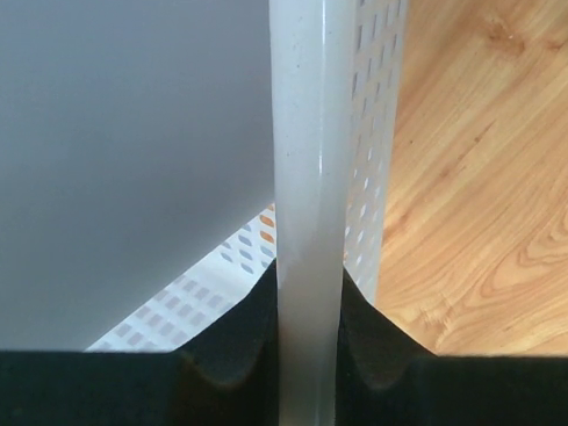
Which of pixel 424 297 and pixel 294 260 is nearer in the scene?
pixel 294 260

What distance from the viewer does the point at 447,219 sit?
0.38 meters

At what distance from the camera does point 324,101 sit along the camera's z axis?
0.07 m

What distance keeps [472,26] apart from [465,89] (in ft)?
0.14

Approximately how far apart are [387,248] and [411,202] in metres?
0.05

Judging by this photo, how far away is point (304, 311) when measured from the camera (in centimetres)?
9.5

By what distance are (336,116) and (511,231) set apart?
0.30m

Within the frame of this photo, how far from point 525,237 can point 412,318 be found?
0.440ft

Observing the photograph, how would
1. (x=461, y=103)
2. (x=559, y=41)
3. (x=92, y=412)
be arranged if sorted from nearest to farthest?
(x=92, y=412)
(x=559, y=41)
(x=461, y=103)

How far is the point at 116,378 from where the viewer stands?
0.114 feet

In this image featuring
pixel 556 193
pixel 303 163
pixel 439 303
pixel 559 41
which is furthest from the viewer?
pixel 439 303

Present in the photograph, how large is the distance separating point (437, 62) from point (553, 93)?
0.08 metres

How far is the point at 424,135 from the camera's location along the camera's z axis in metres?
0.37

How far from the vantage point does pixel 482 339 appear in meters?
0.39

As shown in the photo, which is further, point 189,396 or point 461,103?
point 461,103

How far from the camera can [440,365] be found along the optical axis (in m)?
0.03

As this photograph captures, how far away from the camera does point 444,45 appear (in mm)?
334

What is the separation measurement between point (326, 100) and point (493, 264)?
32.3 centimetres

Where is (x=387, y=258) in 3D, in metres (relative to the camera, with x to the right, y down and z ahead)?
(0.090, 0.039, 0.432)

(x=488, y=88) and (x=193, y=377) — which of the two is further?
(x=488, y=88)

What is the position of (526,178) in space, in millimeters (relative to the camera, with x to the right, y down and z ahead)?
(160, -23, 321)

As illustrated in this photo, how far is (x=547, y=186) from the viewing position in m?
0.31

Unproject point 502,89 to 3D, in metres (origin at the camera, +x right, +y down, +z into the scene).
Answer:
(0.141, -0.080, 0.315)
